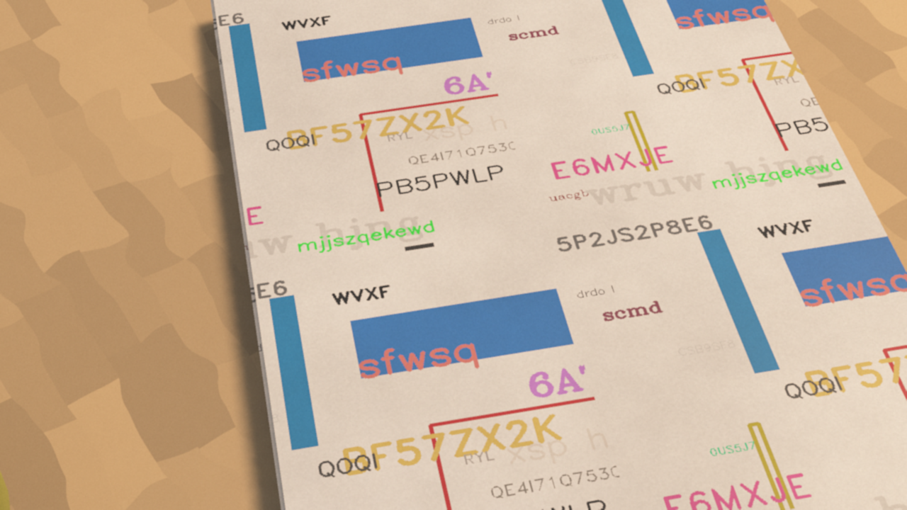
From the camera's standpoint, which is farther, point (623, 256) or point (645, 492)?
point (623, 256)

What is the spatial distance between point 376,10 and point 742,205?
0.131m

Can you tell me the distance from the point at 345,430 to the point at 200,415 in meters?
0.040

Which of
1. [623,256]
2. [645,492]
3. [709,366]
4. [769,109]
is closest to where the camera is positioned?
[645,492]

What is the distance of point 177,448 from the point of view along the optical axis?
389 millimetres

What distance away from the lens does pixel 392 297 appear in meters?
0.408

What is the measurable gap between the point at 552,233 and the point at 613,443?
0.069 metres

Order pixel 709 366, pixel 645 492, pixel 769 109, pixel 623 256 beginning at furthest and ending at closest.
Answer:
1. pixel 769 109
2. pixel 623 256
3. pixel 709 366
4. pixel 645 492

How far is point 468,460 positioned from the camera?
373mm

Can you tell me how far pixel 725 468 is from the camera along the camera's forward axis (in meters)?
0.370

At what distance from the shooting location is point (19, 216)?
44.5 cm

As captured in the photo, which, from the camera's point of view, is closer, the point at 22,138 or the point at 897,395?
the point at 897,395

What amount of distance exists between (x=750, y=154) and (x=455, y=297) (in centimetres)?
9.5

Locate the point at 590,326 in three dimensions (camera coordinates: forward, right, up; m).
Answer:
(0.400, 0.034, -0.018)

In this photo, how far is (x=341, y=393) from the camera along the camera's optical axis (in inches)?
15.26

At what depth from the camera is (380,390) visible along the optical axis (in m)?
0.388

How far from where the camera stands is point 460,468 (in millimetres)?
372

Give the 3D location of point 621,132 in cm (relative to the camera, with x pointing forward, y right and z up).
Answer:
(44.9, 4.7, 3.4)

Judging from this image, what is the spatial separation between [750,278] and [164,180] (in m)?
0.165

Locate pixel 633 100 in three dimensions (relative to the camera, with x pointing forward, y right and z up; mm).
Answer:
(457, 51, 44)

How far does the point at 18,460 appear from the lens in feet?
1.273

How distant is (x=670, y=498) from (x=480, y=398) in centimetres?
5.2
